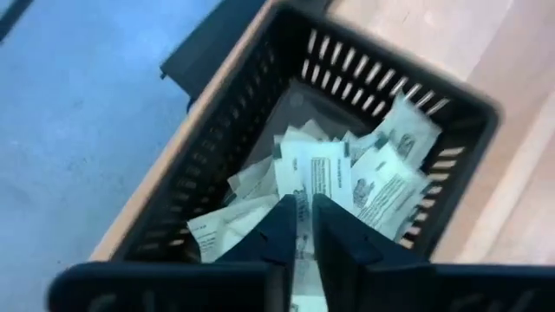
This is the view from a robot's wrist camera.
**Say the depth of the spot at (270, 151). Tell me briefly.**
Approximately 17.2 cm.

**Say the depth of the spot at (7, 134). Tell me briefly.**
Approximately 72.6 cm.

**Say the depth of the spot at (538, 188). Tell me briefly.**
Approximately 16.3 cm.

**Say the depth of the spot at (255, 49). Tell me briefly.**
Approximately 13.0 cm.

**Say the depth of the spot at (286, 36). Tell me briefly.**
Approximately 14.2 cm.

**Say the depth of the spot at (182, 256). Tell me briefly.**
Approximately 16.3 cm.

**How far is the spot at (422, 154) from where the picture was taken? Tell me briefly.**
Somewhere near 13.3 cm.

